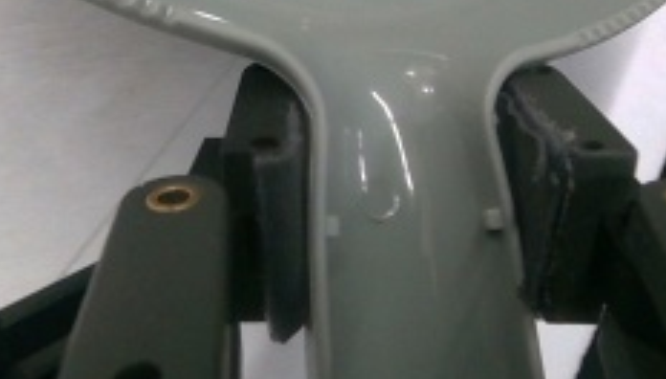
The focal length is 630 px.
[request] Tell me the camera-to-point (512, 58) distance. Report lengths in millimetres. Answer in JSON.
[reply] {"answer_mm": 103}
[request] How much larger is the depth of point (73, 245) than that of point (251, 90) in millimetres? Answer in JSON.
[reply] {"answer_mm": 30}
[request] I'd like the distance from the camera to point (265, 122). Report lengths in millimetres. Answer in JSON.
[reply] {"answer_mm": 90}
